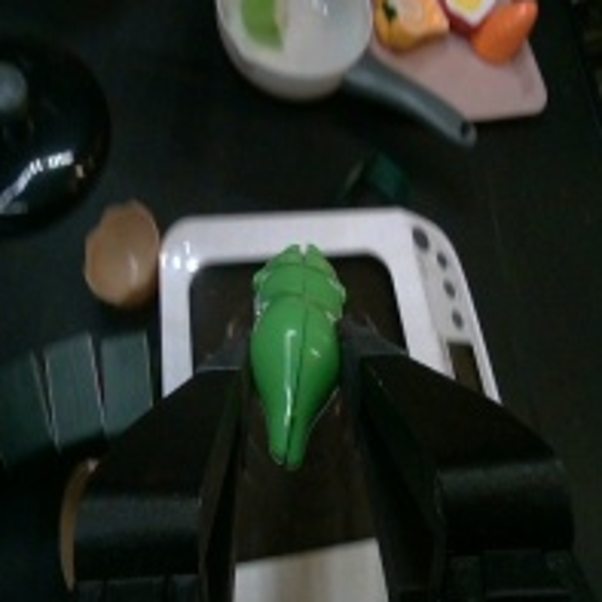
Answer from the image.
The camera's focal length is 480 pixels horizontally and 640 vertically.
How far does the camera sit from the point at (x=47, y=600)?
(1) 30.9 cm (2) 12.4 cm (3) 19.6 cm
(3) 19.6 cm
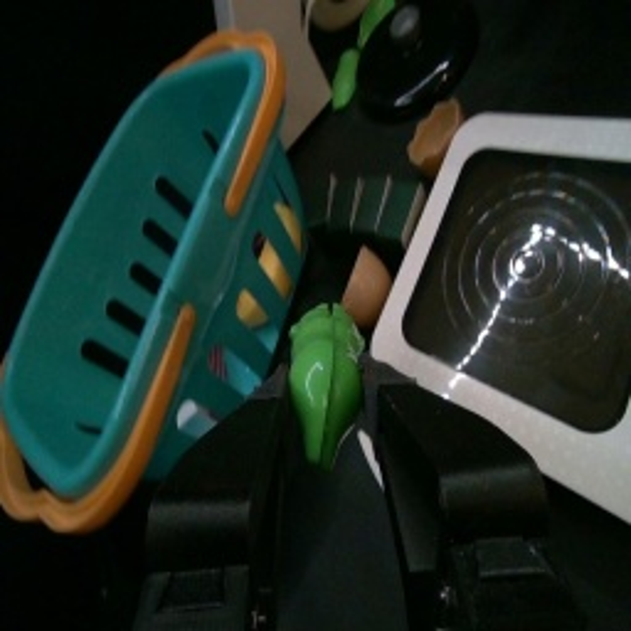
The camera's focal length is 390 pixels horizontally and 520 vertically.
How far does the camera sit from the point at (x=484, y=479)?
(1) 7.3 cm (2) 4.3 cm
(1) 7.3 cm
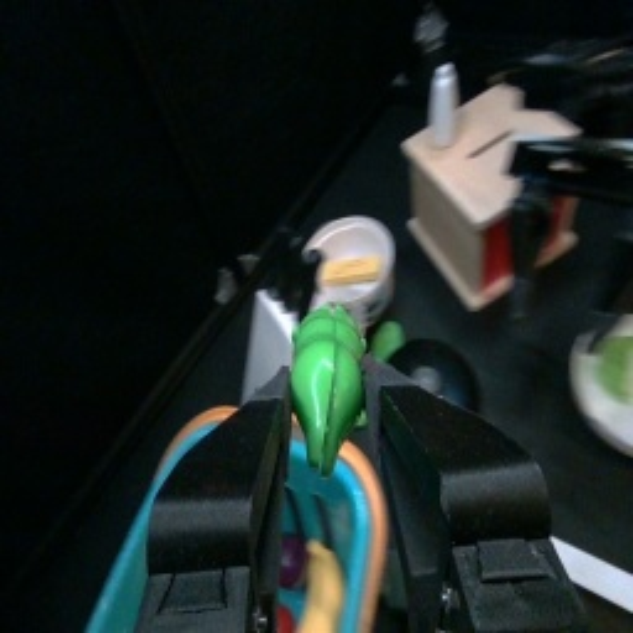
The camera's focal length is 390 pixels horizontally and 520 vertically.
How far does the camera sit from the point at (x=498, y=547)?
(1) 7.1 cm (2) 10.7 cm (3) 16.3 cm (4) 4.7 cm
(1) 7.1 cm
